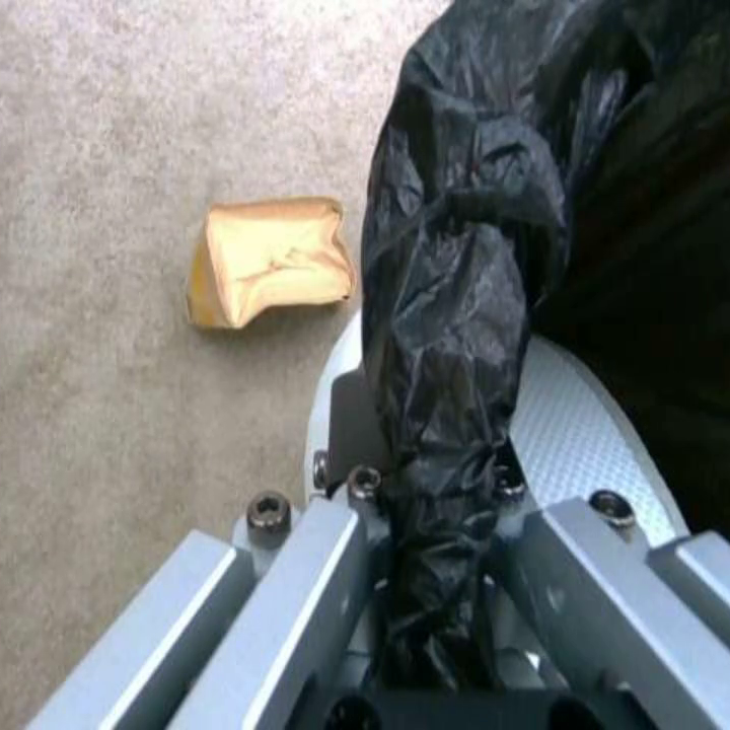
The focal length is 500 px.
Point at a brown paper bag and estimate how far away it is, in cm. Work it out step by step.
Pixel: (273, 261)
Edges: (191, 270), (349, 254)
Span in the image = √((349 − 191)² + (270 − 254)²) = 159 px
True span ≈ 15.0 cm
Distance = focal length × true span ÷ span in the image = 500 × 15.0 ÷ 159 = 47.2 cm
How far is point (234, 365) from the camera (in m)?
0.492
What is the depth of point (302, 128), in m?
0.594
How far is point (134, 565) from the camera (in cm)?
42.0
